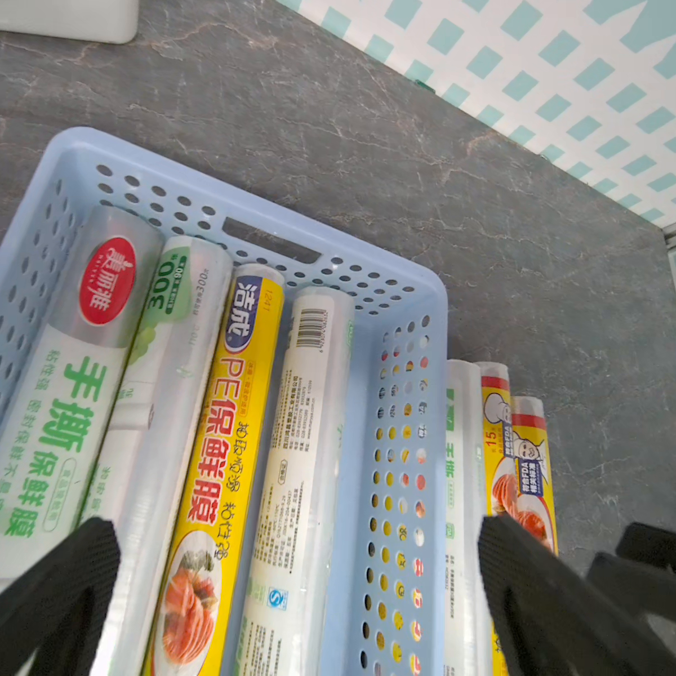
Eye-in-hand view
1. How much distance lies between the blue basket seen at [386, 590] and the red logo seen at [112, 266], point to point?
The distance is about 0.249 metres.
2. So how long's the red logo seen at [112, 266]?
About 0.051 metres, I think.
3. How far is the red logo seen at [112, 266] from me, looking through this camera?
0.219 metres, roughly.
